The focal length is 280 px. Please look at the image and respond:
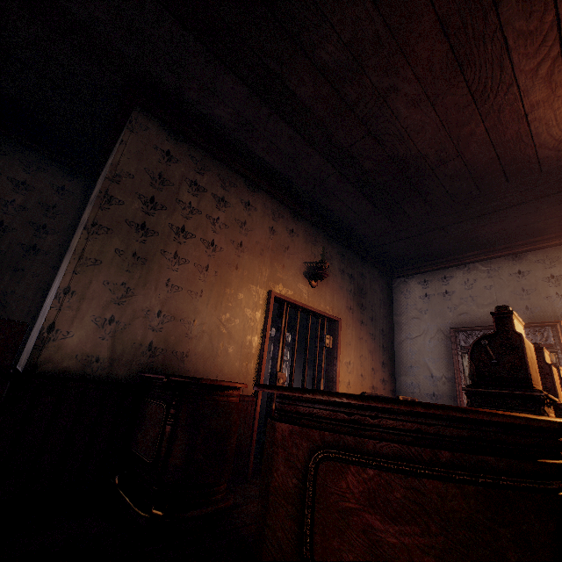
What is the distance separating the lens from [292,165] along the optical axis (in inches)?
157

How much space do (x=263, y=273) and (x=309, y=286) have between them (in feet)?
3.18

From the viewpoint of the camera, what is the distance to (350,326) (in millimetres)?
5203

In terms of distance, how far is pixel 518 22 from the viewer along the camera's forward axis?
7.48 feet

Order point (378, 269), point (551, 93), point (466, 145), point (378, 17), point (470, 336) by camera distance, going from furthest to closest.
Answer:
point (378, 269), point (470, 336), point (466, 145), point (551, 93), point (378, 17)

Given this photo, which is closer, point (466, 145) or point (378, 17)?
point (378, 17)

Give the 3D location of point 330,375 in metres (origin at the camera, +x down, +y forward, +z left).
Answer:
(1.56, 4.63, -0.82)

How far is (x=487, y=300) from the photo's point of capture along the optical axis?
206 inches

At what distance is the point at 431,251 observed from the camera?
577cm

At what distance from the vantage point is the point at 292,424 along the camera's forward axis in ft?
4.31

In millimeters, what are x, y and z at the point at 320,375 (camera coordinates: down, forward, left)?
(1485, 4422, -615)

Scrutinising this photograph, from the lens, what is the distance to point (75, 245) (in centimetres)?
266

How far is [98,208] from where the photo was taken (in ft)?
8.80

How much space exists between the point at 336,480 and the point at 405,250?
5.48m

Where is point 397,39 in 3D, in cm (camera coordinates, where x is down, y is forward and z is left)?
(-213, 248, -103)

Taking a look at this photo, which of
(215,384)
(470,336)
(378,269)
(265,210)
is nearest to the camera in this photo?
(215,384)

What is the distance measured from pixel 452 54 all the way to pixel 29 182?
17.4 ft

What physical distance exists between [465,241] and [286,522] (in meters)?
5.63

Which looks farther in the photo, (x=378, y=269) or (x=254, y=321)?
(x=378, y=269)

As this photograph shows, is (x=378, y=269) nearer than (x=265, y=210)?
No

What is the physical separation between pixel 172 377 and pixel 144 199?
193 centimetres

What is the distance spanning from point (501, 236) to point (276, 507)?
5.77 meters

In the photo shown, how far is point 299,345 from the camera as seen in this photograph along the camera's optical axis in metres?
6.97
